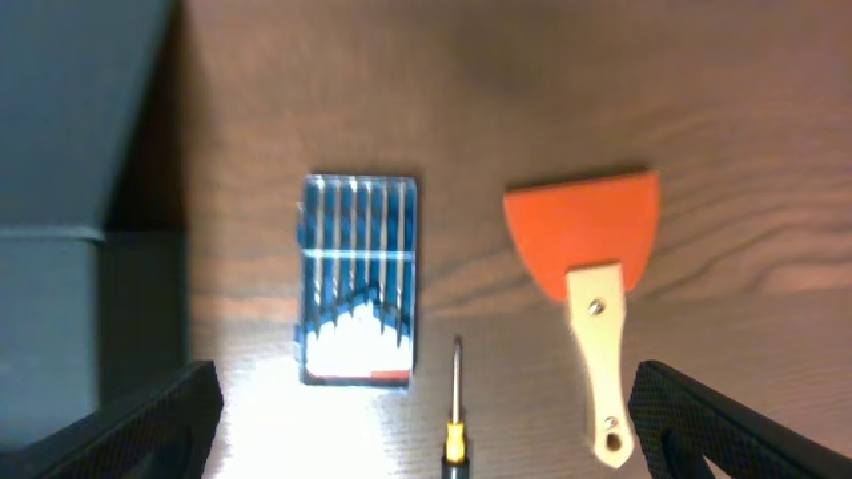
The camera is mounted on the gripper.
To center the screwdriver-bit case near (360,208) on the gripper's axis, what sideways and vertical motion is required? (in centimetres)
The in-plane displacement from the gripper axis to the screwdriver-bit case near (360,208) amounts to 4.1 centimetres left and 2.6 centimetres down.

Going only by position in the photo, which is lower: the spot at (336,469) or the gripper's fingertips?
The spot at (336,469) is lower in the photo.

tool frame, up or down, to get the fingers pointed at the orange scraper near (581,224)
In the tool frame, the vertical direction toward the orange scraper near (581,224) is down.

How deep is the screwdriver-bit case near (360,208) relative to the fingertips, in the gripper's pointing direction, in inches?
The gripper's remaining advance to be level with the screwdriver-bit case near (360,208) is 7.4 inches.

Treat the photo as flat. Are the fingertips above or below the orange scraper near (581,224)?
In the photo, the fingertips are below the orange scraper near (581,224).

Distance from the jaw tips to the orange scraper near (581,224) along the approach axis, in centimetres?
The remaining forward travel before the fingers are even with the orange scraper near (581,224) is 17.7 centimetres.

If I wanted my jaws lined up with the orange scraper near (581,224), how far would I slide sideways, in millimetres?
Centering the tool tip on the orange scraper near (581,224) calls for a sideways translation of 98 millimetres right.

